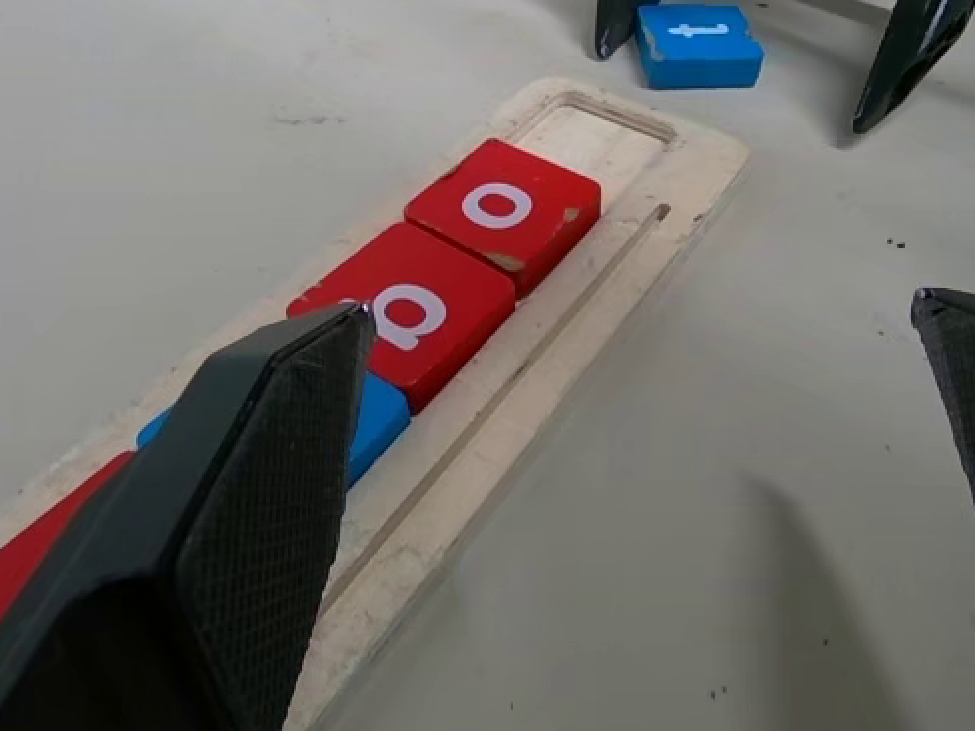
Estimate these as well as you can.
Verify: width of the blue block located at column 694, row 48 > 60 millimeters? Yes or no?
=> No
